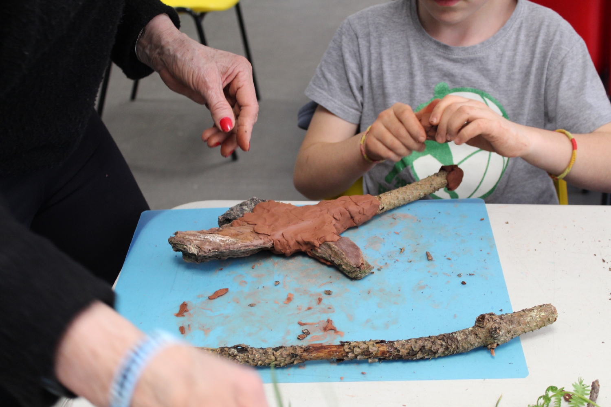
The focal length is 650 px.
Input: Which one is more in the foreground, the dried plant debris at (x=403, y=350) or the yellow elastic bracelet at (x=572, y=156)?
Output: the dried plant debris
Input: Guess how far the blue cutting mat is from the lens. [mm]
Output: 663 mm
Input: Let me know the length of the blue cutting mat. [mm]
Output: 405 mm
Input: What is the distance between the blue cutting mat at (x=348, y=303) and the t-shirt sleeve at (x=339, y=77), measured point to point? [mm]
Output: 390 mm
Input: Please estimate the real-world length of the yellow elastic bracelet at (x=572, y=156), taking its longest visible dimension. [mm]
Output: 55 mm
Input: How long is the dried plant debris at (x=403, y=350) at its longest point? [mm]
Output: 326 mm
Input: Give the depth of the t-shirt sleeve at (x=339, y=77) relative to the camera. [mm]
Output: 933 mm
